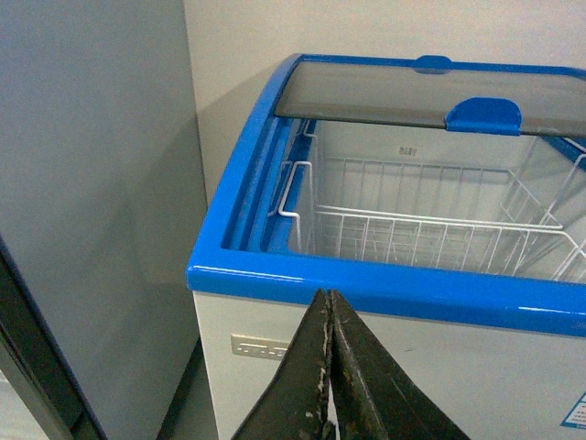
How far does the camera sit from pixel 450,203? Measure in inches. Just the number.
31.7
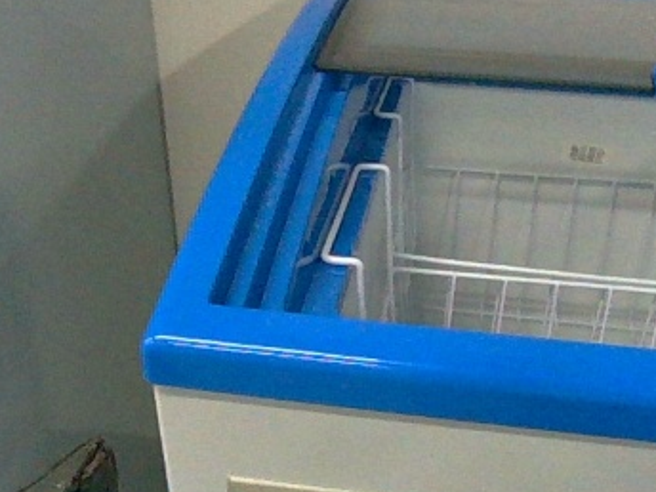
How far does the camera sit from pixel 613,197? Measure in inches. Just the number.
31.3
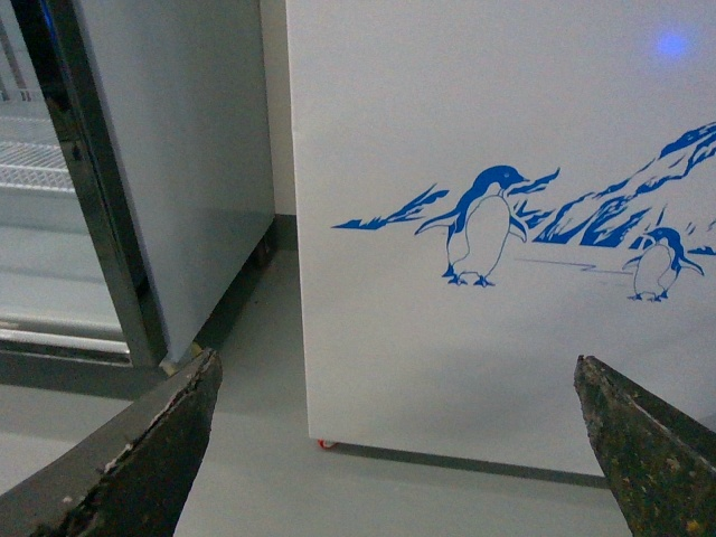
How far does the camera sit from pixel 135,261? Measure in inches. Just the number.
21.8
